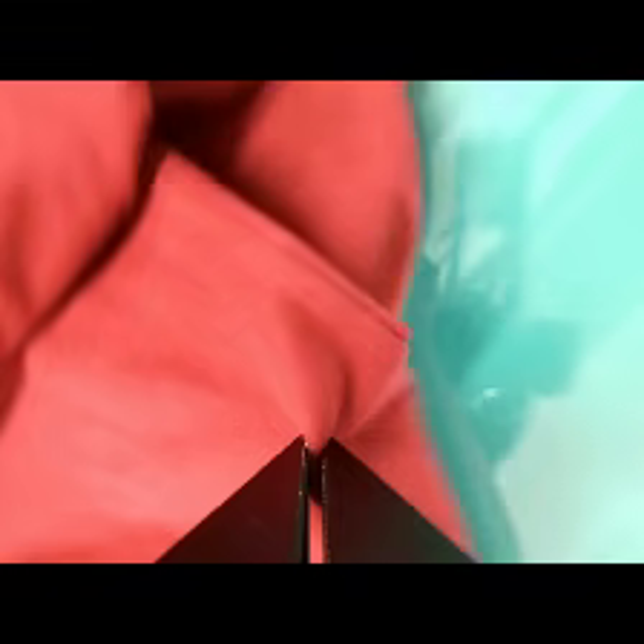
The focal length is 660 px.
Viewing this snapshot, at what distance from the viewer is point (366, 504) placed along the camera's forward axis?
0.409 feet

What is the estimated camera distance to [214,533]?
11.3cm

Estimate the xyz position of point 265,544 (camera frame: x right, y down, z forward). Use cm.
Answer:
(-0.2, 3.1, 10.9)

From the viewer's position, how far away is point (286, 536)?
118 mm

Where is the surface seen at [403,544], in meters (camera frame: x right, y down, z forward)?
(0.020, 0.031, 0.108)

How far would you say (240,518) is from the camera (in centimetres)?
11.9

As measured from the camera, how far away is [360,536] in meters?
0.112

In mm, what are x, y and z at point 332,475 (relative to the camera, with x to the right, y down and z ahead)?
(11, 25, 140)

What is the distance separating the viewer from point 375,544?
0.357ft

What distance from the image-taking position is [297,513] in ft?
0.418

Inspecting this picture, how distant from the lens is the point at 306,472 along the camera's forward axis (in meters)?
0.145

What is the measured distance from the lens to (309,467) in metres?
0.149
